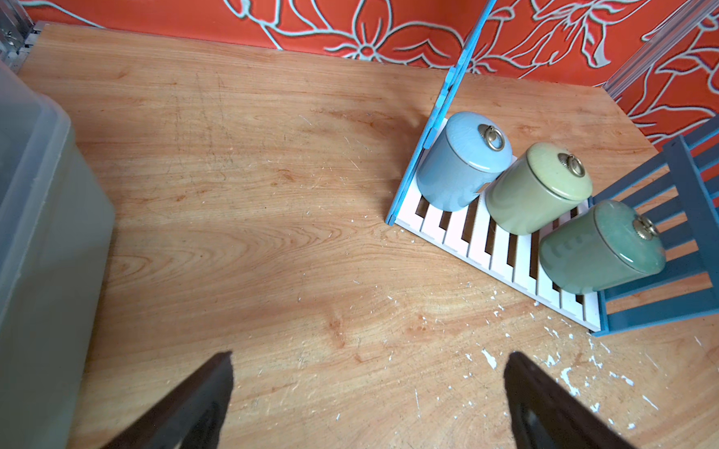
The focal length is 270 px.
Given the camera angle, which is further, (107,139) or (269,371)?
(107,139)

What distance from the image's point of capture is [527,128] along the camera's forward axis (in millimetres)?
509

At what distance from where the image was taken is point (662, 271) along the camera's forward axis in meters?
0.281

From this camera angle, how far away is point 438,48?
0.524 metres

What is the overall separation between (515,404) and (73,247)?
0.275m

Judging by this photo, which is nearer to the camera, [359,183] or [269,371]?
[269,371]

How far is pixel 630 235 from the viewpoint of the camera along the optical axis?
0.901 feet

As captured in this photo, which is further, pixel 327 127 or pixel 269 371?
pixel 327 127

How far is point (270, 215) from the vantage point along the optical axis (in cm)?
30.8

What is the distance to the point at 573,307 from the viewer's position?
329mm

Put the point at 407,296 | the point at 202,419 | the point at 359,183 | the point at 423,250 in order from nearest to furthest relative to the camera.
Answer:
the point at 202,419 < the point at 407,296 < the point at 423,250 < the point at 359,183

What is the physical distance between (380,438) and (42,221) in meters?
0.276

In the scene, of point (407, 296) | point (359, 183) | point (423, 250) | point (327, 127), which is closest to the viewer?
point (407, 296)

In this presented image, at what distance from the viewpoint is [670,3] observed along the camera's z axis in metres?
0.541

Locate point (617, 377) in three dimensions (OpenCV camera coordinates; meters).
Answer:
(0.298, 0.165, 0.317)

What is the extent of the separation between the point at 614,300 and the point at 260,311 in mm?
452

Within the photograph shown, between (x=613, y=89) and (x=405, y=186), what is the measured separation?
2.668ft

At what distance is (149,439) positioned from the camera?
6.5 cm

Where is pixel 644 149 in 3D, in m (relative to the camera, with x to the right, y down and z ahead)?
(0.630, -0.156, 0.579)

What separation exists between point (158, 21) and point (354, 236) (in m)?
0.425

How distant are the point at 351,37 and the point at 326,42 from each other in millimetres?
45

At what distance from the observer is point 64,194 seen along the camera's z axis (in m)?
0.186

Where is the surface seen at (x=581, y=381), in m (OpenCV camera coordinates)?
(0.245, 0.161, 0.305)
